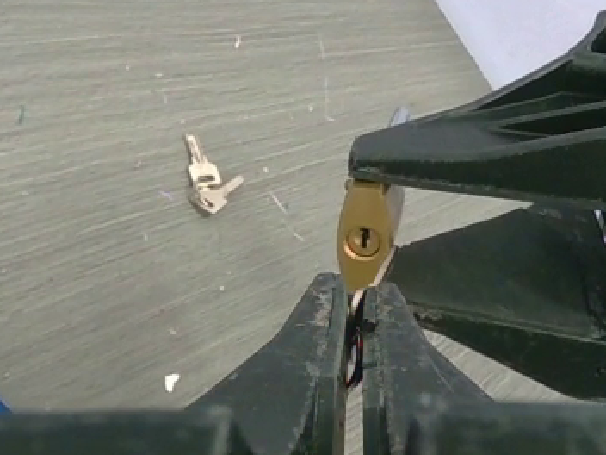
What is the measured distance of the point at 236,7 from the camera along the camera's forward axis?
22.38 inches

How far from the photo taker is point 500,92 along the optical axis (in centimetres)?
19.2

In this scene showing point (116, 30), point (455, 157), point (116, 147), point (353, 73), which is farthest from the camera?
point (353, 73)

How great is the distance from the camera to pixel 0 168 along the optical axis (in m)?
0.382

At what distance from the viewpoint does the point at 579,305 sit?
0.617 ft

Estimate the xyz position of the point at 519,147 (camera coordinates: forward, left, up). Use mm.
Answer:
(161, -48, 18)

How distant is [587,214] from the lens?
0.738 ft

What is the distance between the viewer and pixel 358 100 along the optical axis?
0.610 m

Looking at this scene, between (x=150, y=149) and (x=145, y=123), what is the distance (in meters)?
0.018

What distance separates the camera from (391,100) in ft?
2.101

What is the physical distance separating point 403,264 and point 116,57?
1.083 ft

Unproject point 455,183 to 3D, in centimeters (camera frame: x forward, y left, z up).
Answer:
(16.5, -3.4, 1.0)

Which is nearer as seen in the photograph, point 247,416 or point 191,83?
point 247,416

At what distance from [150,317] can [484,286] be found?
0.239 m

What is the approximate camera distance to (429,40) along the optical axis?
0.743 m

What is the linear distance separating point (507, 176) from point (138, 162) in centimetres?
30.9

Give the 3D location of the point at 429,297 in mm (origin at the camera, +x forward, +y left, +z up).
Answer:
(183, -32, -17)

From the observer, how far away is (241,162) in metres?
0.489

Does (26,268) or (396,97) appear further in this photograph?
(396,97)

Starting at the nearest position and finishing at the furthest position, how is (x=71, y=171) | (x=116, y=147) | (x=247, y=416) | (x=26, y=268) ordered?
(x=247, y=416) < (x=26, y=268) < (x=71, y=171) < (x=116, y=147)

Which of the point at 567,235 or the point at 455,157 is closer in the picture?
the point at 455,157

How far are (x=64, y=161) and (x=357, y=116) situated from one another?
260 mm

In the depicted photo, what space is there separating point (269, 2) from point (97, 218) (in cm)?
27.8
